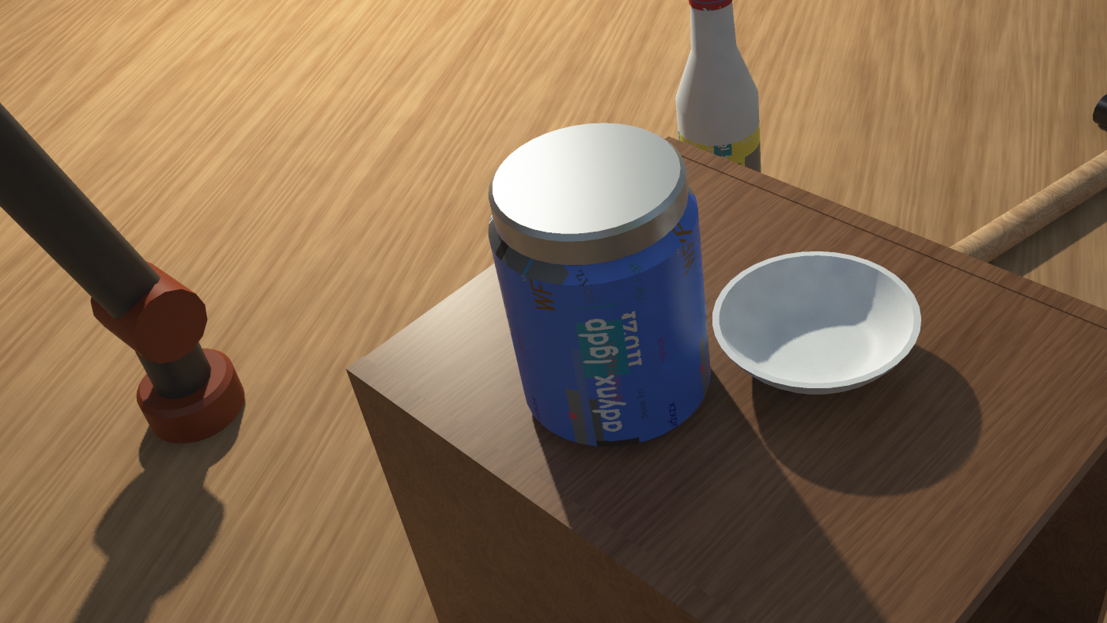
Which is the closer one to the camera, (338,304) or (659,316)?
(659,316)

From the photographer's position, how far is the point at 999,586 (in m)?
0.656

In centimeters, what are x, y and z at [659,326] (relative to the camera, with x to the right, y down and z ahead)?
(4.1, 0.6, 44.8)

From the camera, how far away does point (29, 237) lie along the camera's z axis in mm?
1093

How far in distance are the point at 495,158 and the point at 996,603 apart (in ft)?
1.995

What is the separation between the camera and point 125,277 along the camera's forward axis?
2.505 feet

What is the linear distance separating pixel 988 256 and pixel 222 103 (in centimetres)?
79.3

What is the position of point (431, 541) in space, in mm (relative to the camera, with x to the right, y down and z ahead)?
(-64, 121, 610)

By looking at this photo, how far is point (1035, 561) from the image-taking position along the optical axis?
622 millimetres

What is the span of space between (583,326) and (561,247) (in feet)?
0.119

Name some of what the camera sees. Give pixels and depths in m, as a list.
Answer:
- bowl (816,322): 0.526 m

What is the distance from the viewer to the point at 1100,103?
3.173ft

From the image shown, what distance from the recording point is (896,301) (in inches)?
20.05

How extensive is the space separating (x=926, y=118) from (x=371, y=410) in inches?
26.07

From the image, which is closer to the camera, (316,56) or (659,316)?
(659,316)

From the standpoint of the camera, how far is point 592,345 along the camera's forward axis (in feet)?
1.467

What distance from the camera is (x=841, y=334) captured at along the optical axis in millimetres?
518

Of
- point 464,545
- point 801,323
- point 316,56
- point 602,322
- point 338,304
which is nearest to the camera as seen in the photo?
point 602,322
